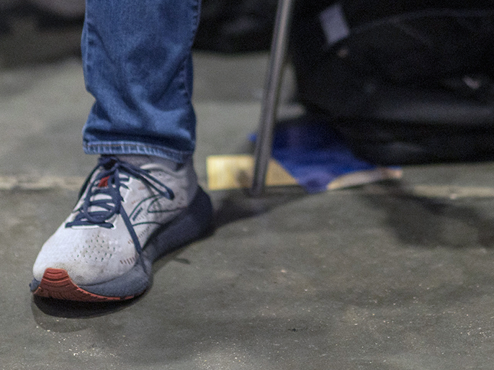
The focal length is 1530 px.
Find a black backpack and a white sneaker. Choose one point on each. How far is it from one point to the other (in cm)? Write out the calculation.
Black backpack: pixel (461, 60), depth ≈ 170.5 cm
White sneaker: pixel (121, 231), depth ≈ 144.1 cm
Offset across the image ≈ 37.2 cm
Depth offset = 170.5 − 144.1 = 26.4 cm
Straight-line distance = √(offset across the image² + depth offset²) = √(37.2² + 26.4²) = 45.6 cm
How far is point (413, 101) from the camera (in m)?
1.679
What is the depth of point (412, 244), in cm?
152.6
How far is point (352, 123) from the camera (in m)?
1.694
